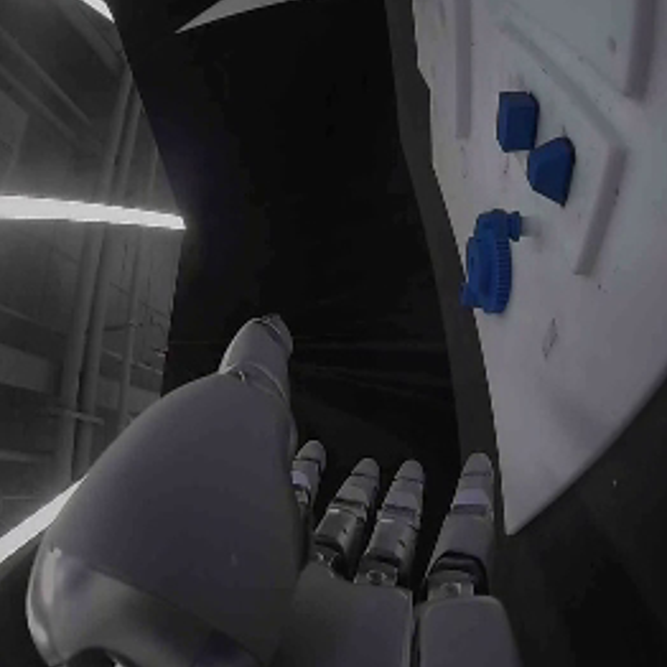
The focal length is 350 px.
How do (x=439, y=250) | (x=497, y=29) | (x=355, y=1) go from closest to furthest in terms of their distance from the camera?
(x=497, y=29) < (x=439, y=250) < (x=355, y=1)

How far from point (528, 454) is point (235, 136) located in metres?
1.360

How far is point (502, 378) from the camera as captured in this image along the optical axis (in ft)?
0.805

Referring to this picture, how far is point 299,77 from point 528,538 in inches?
47.49

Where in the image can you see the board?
(660, 271)

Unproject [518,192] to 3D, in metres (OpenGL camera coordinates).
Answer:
(0.112, 0.065, -0.193)

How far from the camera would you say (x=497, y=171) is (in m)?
0.220

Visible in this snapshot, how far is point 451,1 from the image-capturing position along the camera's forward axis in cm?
20.6

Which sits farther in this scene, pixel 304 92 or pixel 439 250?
pixel 304 92

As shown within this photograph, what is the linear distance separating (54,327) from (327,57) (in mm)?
2538

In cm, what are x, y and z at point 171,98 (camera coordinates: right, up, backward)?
(-59.9, 77.4, -116.9)

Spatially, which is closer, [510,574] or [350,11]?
[510,574]

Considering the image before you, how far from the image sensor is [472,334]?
1.135 ft

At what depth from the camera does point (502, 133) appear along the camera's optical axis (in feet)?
0.499

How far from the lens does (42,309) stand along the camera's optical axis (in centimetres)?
199.1

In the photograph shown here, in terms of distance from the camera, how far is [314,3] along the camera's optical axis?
0.909 meters

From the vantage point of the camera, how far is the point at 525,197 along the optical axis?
0.601 feet

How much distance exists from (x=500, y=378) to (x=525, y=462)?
2.33 inches
